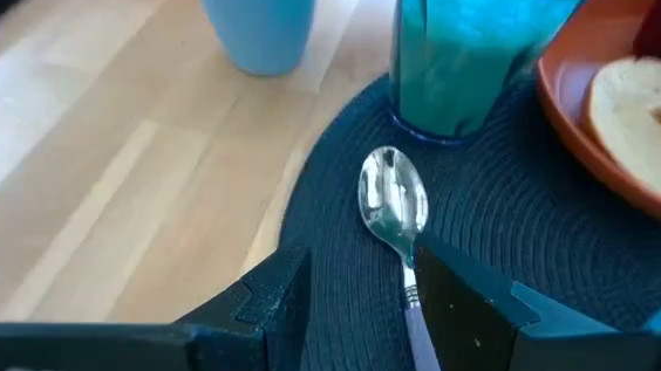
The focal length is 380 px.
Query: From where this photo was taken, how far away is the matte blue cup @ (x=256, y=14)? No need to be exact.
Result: That's 204 mm.
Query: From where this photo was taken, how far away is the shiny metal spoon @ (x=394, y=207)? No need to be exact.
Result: That's 188 mm.
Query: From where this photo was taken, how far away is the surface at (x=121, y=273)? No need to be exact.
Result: That's 178 mm.
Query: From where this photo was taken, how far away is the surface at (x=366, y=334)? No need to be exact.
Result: That's 167 mm.
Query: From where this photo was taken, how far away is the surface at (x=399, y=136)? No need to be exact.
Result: That's 224 mm.
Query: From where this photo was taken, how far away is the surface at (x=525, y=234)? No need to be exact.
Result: That's 195 mm.
